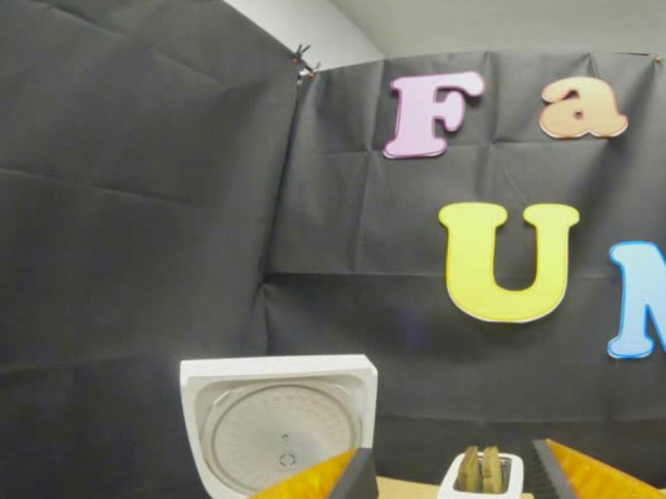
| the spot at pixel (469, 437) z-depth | 0.822 m |
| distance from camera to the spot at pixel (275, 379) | 0.402 m |
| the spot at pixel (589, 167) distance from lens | 0.847 m |
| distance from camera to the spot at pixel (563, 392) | 0.746 m |
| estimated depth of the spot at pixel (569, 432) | 0.709 m |
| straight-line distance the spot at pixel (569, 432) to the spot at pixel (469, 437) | 0.256 m |
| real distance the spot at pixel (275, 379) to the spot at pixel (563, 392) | 0.731 m |
